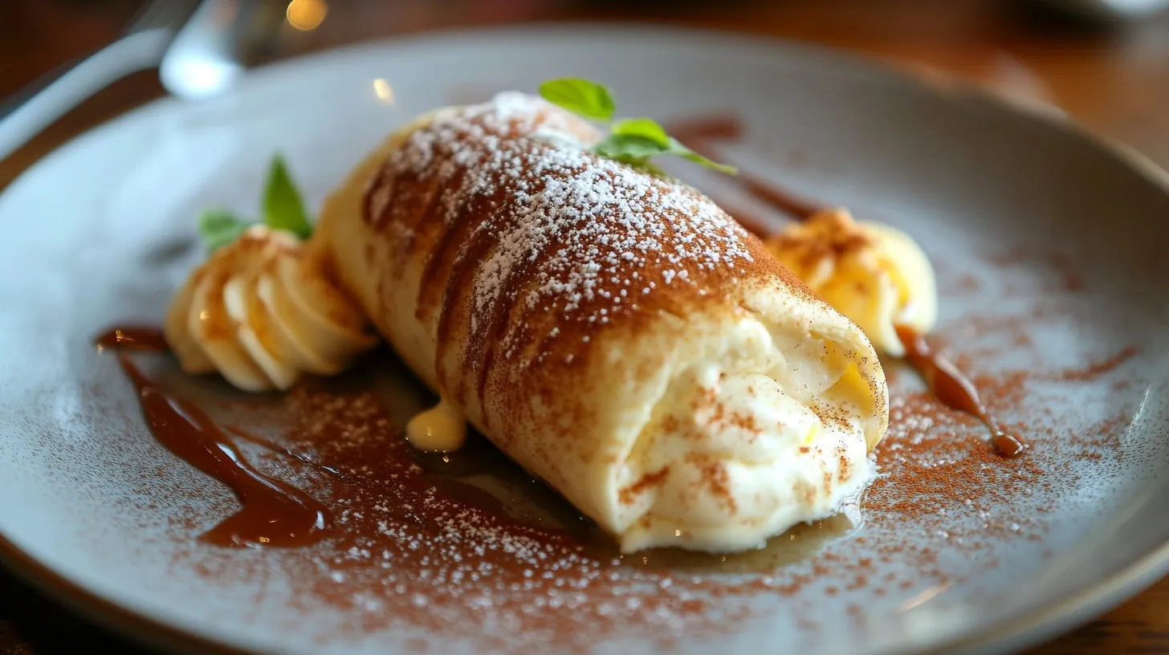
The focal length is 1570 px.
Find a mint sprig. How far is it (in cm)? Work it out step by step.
Position in the image: (625, 129)
Edges: (540, 84), (735, 173)
Size in pixels = √((735 − 540)² + (173 − 84)²) = 214 px
Physical size ≈ 3.8 cm
Depth = focal length × physical size / size in pixels = 1570 × 3.8 / 214 = 27.9 cm
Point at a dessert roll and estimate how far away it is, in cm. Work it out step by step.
Position in the image: (605, 327)
Edges: (358, 168), (853, 491)
Size in pixels = √((853 − 358)² + (491 − 168)²) = 591 px
Physical size ≈ 9.5 cm
Depth = focal length × physical size / size in pixels = 1570 × 9.5 / 591 = 25.2 cm
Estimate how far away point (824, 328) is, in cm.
24.8
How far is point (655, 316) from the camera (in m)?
0.24
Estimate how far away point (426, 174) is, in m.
0.28
